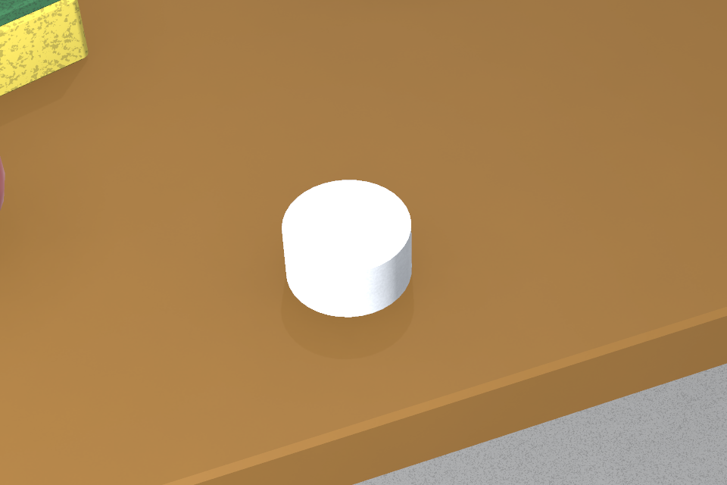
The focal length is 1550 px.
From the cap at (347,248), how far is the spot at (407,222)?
About 2.2 centimetres apart.
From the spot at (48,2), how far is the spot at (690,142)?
About 23.7 centimetres apart.
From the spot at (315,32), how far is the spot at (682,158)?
About 15.1 centimetres apart.
